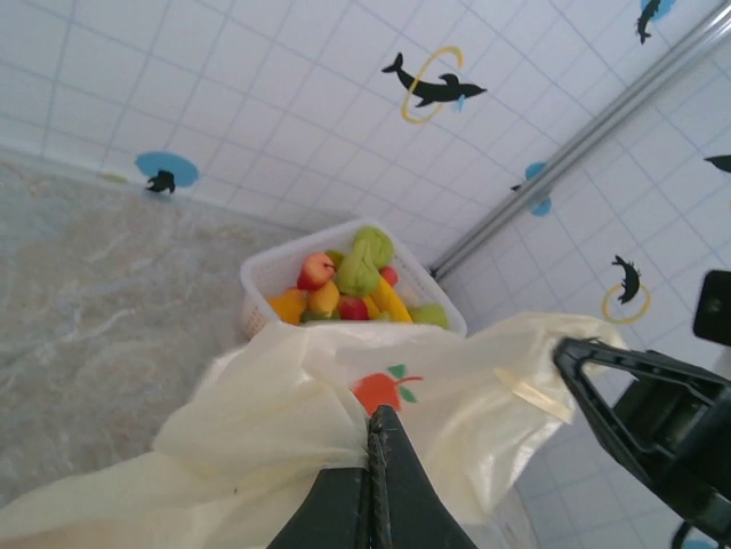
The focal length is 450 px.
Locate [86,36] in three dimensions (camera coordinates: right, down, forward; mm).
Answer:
(-319, -275, 507)

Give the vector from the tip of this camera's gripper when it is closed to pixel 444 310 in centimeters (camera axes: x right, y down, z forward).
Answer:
(13.7, 2.5, 67.1)

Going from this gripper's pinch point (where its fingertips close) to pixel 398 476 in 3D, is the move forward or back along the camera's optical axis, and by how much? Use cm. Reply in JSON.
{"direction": "back", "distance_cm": 3.1}

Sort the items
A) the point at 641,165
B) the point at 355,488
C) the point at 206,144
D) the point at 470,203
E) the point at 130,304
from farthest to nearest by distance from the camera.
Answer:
the point at 470,203 > the point at 641,165 > the point at 206,144 > the point at 130,304 > the point at 355,488

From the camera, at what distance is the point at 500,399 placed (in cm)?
21.9

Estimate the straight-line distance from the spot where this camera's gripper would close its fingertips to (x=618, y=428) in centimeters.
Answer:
19.1

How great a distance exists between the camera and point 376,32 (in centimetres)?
59.3

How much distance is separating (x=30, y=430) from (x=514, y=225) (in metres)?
0.86

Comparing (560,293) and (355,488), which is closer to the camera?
(355,488)

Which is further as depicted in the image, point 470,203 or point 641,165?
point 470,203

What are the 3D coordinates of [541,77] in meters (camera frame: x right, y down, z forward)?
(0.287, -0.322, 0.718)

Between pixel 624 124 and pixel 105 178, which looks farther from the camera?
pixel 624 124

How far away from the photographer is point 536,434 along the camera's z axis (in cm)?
22.2

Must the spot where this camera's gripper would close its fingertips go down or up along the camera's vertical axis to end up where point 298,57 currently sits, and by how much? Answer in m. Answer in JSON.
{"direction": "up", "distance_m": 0.324}

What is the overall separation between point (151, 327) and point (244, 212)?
307 millimetres

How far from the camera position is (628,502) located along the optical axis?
69.4 centimetres

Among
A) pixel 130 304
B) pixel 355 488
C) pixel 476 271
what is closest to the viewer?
pixel 355 488

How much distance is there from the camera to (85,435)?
16.88 inches

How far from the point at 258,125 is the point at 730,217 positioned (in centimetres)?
71.3

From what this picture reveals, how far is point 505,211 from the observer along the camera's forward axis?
0.94m

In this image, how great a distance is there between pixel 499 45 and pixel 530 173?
1.010ft

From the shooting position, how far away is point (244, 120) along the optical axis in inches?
25.39

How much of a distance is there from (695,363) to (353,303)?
52.2 centimetres

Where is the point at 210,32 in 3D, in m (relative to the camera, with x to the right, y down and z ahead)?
(-0.187, -0.297, 0.540)

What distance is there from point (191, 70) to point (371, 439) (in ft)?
2.02

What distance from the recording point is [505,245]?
95.9cm

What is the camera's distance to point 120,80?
21.88 inches
